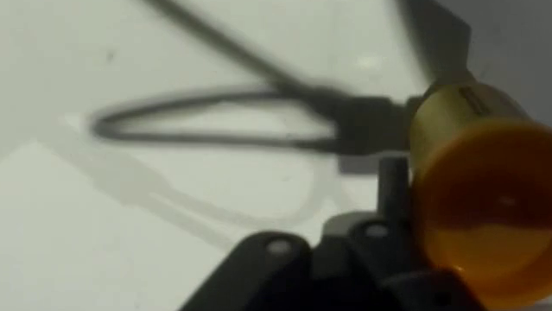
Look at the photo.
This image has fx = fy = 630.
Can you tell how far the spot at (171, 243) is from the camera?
Close to 0.265 m.

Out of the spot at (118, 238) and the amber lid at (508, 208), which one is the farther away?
The spot at (118, 238) is further away.

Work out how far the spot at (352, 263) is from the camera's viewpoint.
About 0.120 m from the camera.

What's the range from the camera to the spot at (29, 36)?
About 0.229 m.

